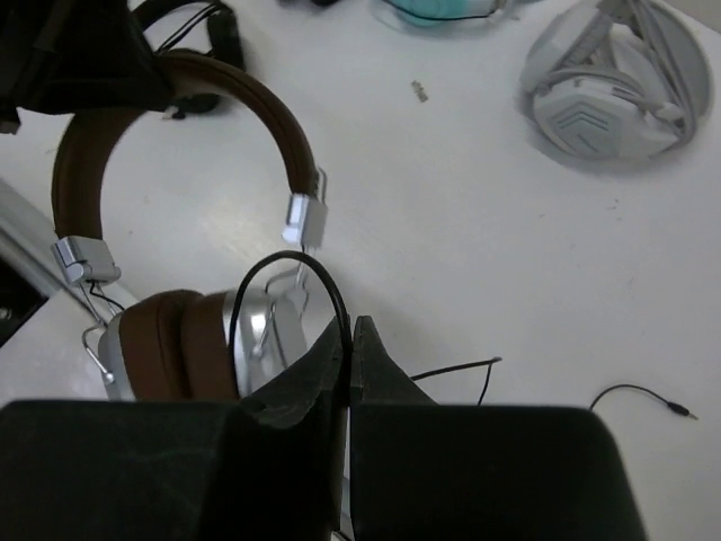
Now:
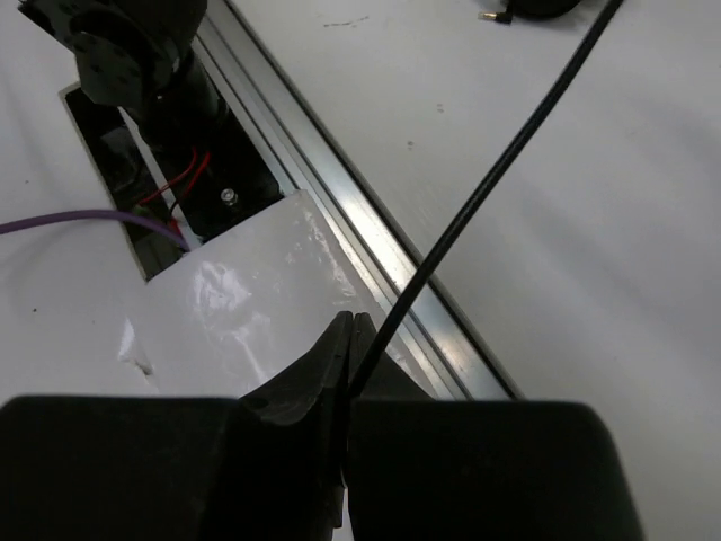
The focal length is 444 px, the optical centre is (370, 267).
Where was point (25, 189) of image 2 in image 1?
out of view
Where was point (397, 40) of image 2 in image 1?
hidden
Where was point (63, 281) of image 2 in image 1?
out of view
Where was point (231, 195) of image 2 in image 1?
[5, 314]
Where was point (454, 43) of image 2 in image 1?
[147, 144]
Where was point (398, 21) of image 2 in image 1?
hidden
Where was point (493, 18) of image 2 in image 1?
[171, 117]
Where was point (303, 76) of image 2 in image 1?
[40, 199]
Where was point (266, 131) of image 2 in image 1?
[23, 251]
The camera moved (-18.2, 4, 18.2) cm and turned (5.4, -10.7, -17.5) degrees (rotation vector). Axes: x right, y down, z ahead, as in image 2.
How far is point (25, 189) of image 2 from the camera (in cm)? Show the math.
Match in image 1: out of view, so can't triangulate
Estimated depth ~ 34.2 cm
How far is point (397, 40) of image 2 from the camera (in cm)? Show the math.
Match in image 1: hidden, so can't triangulate
Estimated depth ~ 37.2 cm
